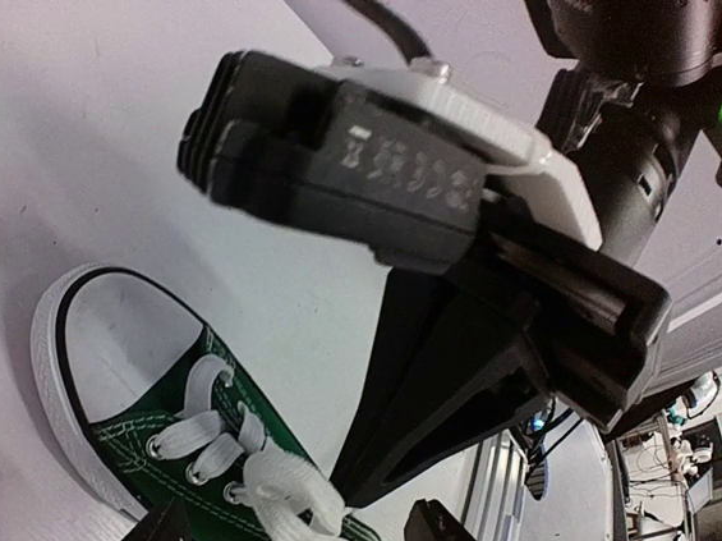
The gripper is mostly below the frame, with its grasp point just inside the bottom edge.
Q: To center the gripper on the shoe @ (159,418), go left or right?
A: Left.
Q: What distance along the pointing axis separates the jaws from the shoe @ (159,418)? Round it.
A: About 5 centimetres.
